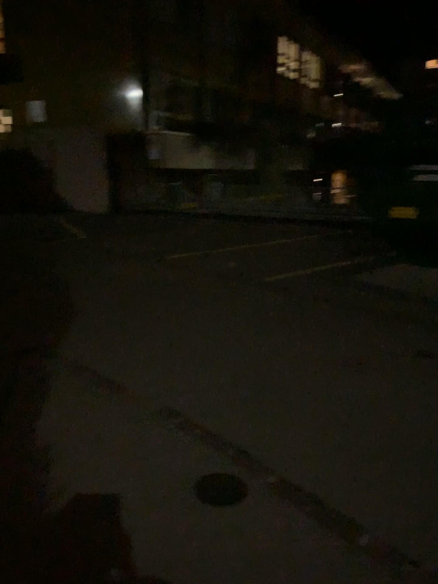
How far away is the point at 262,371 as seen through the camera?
398 centimetres

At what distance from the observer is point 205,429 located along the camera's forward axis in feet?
9.98

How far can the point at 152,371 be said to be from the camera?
3934mm

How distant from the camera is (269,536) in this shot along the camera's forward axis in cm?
213

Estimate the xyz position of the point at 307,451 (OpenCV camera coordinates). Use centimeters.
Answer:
(52, 96, 282)

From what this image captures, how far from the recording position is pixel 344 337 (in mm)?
4938

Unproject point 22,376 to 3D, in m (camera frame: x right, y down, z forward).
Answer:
(-1.53, 0.71, 3.80)

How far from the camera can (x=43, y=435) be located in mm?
2889

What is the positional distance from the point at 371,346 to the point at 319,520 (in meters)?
2.67

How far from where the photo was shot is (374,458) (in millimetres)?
2770

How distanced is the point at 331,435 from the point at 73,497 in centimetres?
155

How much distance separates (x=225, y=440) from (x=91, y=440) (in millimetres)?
791

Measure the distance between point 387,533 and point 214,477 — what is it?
87 centimetres

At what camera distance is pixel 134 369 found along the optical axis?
3.96 m

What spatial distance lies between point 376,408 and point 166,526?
1.81m

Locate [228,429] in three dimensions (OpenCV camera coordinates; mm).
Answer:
(63, 898, 3049)

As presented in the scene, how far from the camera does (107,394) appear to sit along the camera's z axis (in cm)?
348
